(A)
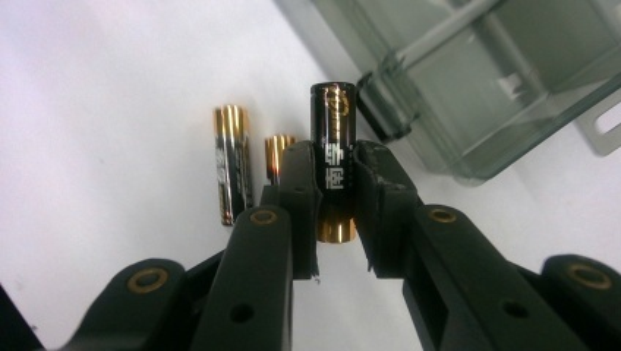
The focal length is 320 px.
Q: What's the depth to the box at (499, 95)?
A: 14.0 cm
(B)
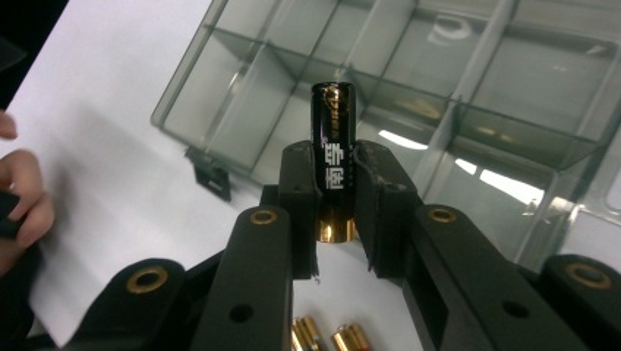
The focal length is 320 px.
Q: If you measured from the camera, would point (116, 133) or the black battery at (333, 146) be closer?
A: The black battery at (333, 146)
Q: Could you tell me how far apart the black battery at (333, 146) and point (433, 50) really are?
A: 10.4 cm
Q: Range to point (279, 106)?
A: 19.0 cm
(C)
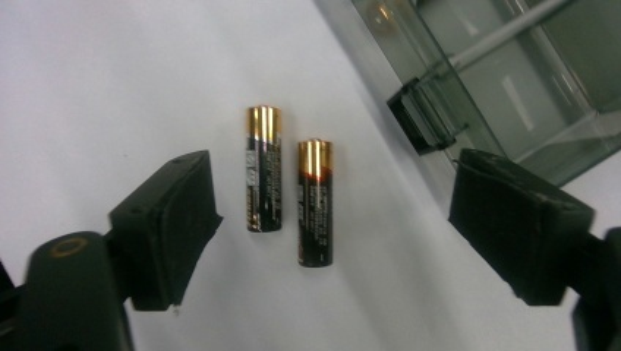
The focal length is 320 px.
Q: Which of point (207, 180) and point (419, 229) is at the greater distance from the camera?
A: Point (419, 229)
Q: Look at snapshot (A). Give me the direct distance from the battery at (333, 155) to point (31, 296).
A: 14.9 cm
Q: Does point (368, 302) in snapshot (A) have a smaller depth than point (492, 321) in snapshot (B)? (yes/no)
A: No
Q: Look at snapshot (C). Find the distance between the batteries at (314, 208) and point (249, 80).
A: 6.0 cm
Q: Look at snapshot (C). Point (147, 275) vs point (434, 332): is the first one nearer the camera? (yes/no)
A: Yes
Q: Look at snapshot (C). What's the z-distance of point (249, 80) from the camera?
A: 13.5 cm
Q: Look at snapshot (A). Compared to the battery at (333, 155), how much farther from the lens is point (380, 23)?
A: 3.3 cm
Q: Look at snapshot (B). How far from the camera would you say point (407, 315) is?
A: 14.6 cm
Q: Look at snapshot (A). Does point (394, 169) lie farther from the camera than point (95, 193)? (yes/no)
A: No
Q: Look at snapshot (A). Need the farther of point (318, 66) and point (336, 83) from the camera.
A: Point (318, 66)
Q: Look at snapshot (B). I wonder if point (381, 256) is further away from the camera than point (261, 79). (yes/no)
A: No
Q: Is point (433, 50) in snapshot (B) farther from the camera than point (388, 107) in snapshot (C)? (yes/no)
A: Yes
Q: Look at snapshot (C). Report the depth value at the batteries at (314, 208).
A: 12.3 cm
